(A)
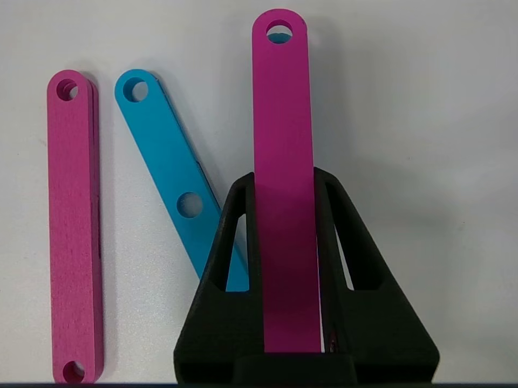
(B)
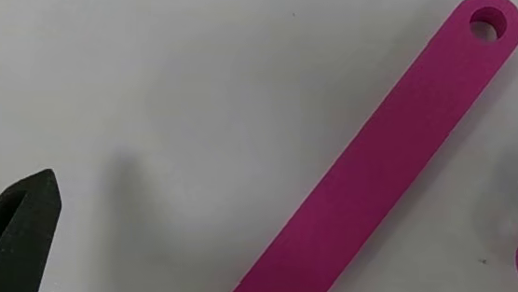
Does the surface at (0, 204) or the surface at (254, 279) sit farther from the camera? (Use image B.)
The surface at (254, 279).
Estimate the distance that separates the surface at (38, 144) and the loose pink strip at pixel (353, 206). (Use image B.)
85mm.
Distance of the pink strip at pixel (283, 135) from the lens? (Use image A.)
119mm.
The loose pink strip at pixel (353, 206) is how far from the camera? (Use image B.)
146mm.
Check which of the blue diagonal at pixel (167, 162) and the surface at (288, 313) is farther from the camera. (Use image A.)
The blue diagonal at pixel (167, 162).
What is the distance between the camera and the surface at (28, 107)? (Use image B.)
167mm.
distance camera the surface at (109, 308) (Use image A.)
140mm.
